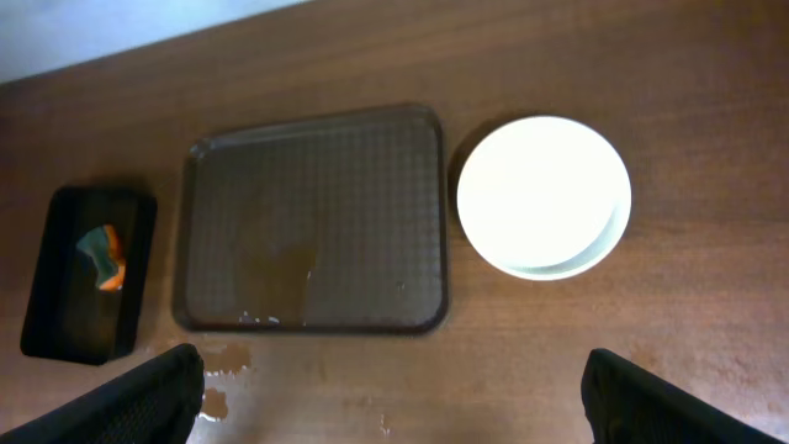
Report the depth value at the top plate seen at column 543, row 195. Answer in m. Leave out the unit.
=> 0.474
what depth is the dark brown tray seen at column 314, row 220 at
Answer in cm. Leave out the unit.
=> 56.0
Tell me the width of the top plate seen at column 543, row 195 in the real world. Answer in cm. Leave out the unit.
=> 19.1
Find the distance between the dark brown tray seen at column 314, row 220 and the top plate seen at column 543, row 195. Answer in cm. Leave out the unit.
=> 30.1
